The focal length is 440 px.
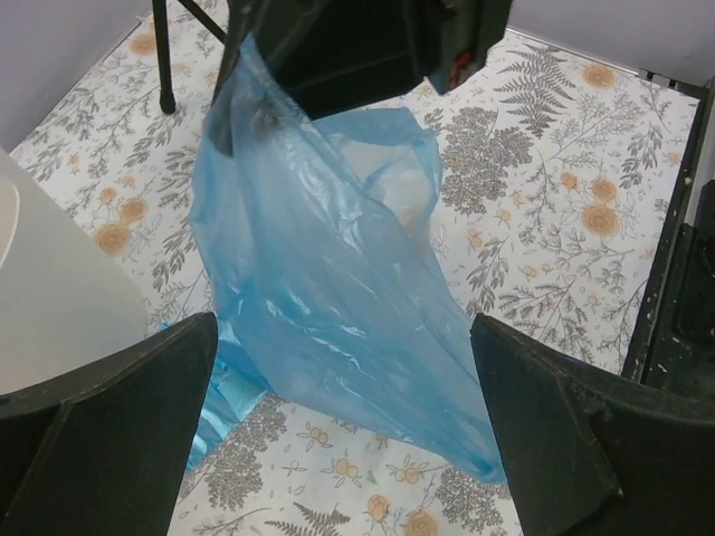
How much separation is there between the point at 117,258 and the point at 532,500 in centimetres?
46.1

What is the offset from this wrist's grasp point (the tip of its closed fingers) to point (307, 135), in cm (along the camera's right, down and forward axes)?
(-1.3, -6.6, 0.6)

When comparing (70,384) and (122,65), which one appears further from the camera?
(122,65)

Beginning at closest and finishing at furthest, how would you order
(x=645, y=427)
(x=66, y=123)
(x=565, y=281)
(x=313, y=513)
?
1. (x=645, y=427)
2. (x=313, y=513)
3. (x=565, y=281)
4. (x=66, y=123)

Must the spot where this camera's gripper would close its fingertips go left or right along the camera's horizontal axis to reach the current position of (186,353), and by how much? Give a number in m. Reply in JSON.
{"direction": "left", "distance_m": 0.044}

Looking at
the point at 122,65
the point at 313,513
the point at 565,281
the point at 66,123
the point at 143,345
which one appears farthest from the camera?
the point at 122,65

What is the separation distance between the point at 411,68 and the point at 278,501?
0.35 metres

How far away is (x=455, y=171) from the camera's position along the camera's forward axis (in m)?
0.50

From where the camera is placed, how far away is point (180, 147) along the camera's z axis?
1.680 feet

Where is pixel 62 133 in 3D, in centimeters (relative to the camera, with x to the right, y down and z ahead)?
(-34.5, -16.7, 52.1)

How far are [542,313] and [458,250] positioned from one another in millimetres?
104

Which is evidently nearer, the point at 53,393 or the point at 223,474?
the point at 53,393

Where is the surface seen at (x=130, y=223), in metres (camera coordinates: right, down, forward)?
(-0.237, -0.052, 0.473)

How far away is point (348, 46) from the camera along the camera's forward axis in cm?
13.7

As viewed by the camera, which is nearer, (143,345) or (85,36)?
(143,345)

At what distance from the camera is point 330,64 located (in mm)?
140

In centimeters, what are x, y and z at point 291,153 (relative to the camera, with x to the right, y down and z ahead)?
(-2.1, -4.2, 15.6)

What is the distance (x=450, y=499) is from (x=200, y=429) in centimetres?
22.7

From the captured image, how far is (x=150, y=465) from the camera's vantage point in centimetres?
10.1

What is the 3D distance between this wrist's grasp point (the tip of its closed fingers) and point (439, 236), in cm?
33.9

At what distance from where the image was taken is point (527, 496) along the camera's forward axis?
0.344ft

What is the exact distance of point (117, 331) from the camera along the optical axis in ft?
1.22

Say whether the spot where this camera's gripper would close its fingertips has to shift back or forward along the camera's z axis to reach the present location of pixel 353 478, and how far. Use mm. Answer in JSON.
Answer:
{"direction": "forward", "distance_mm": 228}

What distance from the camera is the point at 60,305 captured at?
28.7cm

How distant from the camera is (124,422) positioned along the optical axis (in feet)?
0.29

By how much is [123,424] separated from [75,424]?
0.02m

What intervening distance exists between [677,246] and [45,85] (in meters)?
0.76
